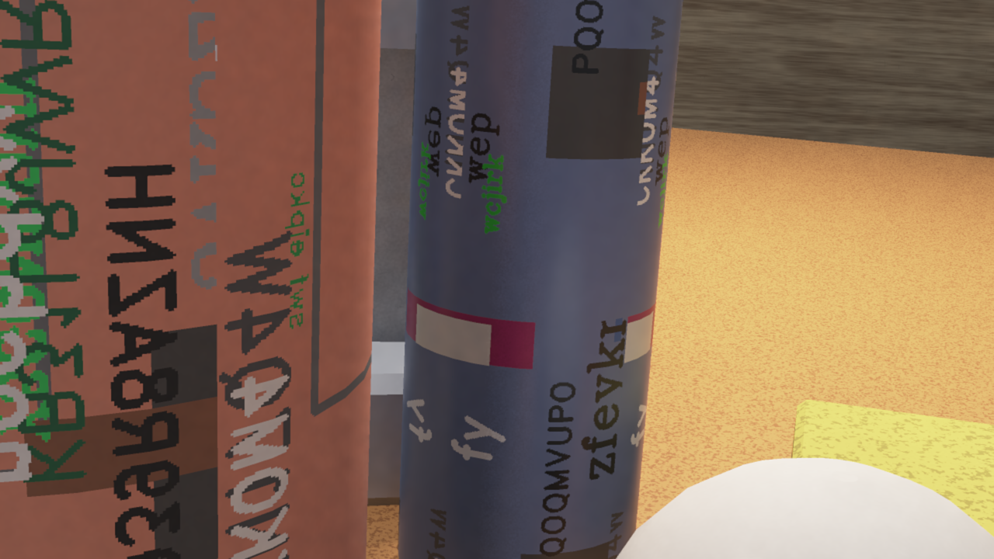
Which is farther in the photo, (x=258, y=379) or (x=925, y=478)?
(x=925, y=478)

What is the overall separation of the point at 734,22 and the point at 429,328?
95.32 inches

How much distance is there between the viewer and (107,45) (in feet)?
0.37

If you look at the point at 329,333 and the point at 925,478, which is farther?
the point at 925,478

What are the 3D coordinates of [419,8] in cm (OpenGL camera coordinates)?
(-1.5, 5.3, -22.4)

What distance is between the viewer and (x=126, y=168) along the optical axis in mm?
115

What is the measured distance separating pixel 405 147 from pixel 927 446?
14.5cm

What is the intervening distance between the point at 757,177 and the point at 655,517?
77.1cm

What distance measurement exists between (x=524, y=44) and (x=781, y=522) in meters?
0.10

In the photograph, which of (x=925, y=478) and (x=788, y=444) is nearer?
(x=925, y=478)

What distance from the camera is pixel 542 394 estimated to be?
223 millimetres

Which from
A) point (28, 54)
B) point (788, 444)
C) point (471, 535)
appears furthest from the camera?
point (788, 444)

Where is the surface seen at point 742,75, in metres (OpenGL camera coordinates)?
(0.547, 0.453, -2.550)

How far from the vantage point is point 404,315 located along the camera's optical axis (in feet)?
1.00

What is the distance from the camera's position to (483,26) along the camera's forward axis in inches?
8.25

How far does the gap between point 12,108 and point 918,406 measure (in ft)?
1.12

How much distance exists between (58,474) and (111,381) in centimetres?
1.1

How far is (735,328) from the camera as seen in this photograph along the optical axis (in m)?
0.47

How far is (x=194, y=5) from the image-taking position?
0.12 m

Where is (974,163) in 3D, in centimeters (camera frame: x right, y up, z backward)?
(44.6, 10.8, -107.1)

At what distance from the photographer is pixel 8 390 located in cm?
11.6

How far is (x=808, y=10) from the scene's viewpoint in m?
2.52

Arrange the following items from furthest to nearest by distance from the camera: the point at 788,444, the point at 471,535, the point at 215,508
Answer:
the point at 788,444 → the point at 471,535 → the point at 215,508
